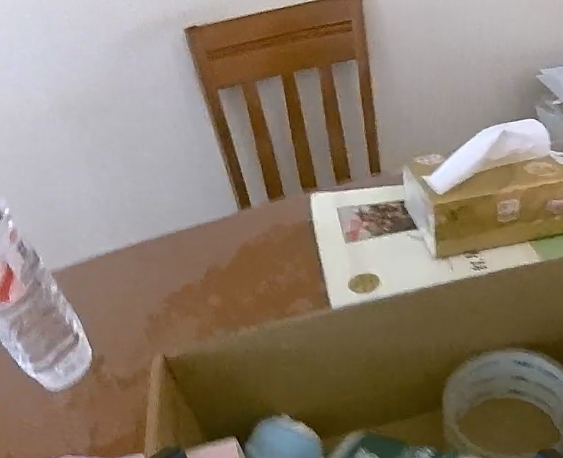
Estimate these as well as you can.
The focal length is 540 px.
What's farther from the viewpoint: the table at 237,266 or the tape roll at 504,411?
the table

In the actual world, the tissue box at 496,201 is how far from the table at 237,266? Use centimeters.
25 cm

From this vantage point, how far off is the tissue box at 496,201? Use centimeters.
40 cm

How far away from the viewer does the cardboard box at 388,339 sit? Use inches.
11 in

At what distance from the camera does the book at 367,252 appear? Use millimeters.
454 mm

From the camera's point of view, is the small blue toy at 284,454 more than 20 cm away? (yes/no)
yes

